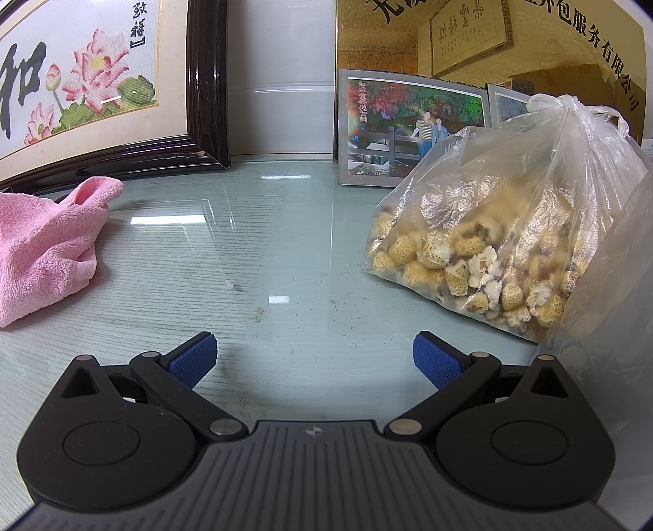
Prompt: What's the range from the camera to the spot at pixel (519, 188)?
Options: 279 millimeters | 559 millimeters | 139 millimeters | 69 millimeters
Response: 139 millimeters

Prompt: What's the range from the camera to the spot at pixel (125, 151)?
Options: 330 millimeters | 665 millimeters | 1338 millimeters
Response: 330 millimeters

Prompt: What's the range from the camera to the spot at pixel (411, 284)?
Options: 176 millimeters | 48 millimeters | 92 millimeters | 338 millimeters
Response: 176 millimeters

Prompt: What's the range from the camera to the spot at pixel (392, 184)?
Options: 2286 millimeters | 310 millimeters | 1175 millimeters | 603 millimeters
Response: 310 millimeters

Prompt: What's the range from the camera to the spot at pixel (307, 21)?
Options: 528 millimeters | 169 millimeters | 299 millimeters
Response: 299 millimeters

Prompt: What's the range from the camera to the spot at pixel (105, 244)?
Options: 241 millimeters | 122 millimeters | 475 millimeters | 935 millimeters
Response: 241 millimeters

